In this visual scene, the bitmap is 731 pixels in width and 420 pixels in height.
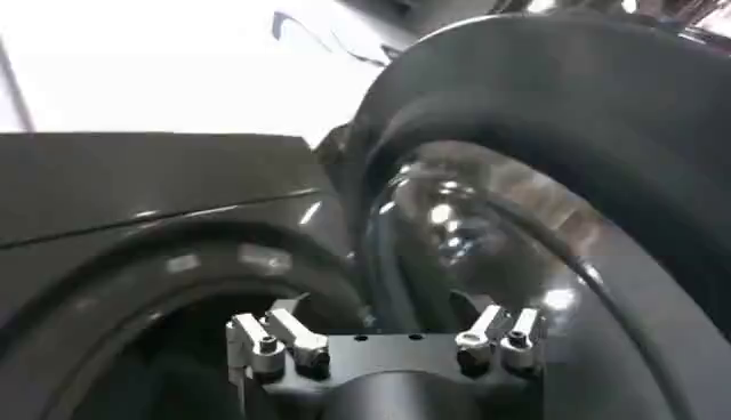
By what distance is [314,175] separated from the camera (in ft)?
2.313

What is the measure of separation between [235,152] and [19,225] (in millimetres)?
296

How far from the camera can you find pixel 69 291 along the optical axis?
0.357 metres

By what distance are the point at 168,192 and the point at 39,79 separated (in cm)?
137.5

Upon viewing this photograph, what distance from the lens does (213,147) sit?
58.5 centimetres

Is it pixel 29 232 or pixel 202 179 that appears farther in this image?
pixel 202 179

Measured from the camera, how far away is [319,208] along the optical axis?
0.656 metres

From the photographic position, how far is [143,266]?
1.337 feet

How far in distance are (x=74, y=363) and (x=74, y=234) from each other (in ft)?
0.456

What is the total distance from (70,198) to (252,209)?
0.218 meters

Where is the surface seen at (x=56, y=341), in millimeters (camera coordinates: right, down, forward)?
(-271, 111, 327)

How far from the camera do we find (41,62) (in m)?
1.396

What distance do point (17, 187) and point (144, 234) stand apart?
0.409ft

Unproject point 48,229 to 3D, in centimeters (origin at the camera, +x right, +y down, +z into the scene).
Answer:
(-32.4, 1.5, 38.1)

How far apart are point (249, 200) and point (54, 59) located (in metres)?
1.436

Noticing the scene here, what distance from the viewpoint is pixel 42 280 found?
0.352 m

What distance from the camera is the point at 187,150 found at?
552 millimetres

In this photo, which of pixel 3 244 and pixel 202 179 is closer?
pixel 3 244

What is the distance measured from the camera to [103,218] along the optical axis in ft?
1.376

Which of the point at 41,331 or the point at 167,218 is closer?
the point at 41,331

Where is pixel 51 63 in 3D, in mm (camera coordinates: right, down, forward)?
(-1188, -572, 1414)
